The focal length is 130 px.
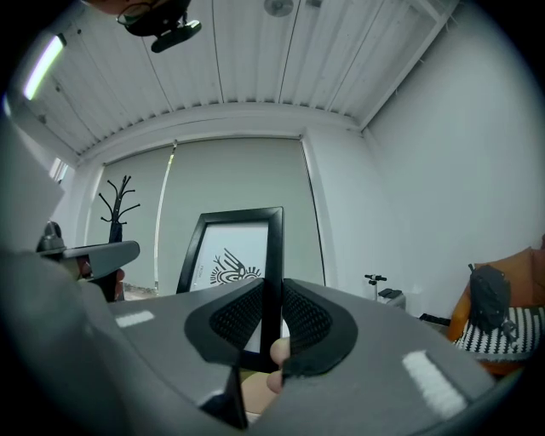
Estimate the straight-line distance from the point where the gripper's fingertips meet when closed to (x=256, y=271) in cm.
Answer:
1.0

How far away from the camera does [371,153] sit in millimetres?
1467

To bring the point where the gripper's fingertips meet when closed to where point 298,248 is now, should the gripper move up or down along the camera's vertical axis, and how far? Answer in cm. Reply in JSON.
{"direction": "down", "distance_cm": 26.6}

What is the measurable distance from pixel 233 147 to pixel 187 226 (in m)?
1.065

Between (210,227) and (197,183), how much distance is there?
1.413 metres

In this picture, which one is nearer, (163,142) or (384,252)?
(384,252)

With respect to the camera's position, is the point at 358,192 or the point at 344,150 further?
the point at 344,150

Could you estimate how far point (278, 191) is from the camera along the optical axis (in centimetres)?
135.4

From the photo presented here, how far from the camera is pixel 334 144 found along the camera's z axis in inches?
54.99

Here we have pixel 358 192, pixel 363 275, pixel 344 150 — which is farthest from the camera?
pixel 344 150

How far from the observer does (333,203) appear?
116.2 centimetres

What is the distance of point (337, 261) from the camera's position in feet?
3.346

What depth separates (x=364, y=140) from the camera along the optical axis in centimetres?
154.0

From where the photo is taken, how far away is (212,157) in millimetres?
1381

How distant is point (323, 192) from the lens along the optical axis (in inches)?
47.54

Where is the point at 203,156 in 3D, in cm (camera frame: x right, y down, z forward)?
(-85.1, -72.8, 137.5)

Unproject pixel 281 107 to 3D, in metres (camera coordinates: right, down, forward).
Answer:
(0.101, -1.368, 1.339)

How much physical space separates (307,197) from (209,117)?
1.539m

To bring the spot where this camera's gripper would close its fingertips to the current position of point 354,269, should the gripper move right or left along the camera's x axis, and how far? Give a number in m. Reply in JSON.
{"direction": "right", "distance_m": 0.757}

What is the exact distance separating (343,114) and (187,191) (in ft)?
7.629

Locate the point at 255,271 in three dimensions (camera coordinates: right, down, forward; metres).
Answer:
(-0.017, 0.052, 0.113)

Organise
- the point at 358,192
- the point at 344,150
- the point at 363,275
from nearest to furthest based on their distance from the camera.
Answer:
the point at 363,275 → the point at 358,192 → the point at 344,150

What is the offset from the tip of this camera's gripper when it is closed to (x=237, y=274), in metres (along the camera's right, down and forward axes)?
(-0.028, 0.004, 0.008)

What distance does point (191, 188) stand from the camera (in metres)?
1.249

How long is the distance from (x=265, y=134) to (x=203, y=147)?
0.818 m

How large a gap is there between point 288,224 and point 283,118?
4.285 ft
